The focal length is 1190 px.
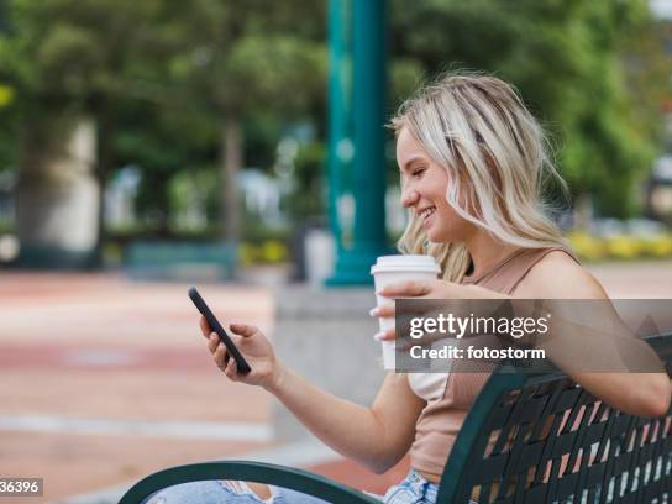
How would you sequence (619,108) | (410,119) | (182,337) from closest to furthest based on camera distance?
(410,119), (182,337), (619,108)

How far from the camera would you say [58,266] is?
33.9 metres

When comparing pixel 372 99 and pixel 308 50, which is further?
pixel 308 50

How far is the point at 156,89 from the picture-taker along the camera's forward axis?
1118 inches

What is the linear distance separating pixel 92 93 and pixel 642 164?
1720cm

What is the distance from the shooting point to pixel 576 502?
205 cm

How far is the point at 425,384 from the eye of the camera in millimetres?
2144

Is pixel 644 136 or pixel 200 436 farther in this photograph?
pixel 644 136

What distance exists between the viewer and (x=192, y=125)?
31.8 m

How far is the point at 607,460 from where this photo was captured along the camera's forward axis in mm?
2152

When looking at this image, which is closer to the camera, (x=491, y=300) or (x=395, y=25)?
(x=491, y=300)

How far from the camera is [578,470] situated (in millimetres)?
2064

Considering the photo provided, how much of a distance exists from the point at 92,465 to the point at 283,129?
109 feet

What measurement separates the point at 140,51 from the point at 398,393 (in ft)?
82.3

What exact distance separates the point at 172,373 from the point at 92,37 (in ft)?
57.7

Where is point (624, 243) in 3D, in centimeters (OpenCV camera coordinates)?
(1016, -28, 4183)

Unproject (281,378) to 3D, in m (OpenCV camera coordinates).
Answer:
(-0.10, 0.23, 2.18)

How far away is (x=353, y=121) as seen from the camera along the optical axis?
7.23 m

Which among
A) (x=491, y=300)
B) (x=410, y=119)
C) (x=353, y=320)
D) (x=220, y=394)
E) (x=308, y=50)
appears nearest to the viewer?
(x=491, y=300)

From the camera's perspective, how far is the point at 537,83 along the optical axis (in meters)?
28.7

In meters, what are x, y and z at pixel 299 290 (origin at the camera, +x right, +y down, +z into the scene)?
(-0.21, 0.22, 6.70)

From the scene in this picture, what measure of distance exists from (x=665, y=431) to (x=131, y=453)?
4.60 metres

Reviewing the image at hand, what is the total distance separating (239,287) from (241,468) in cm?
2383
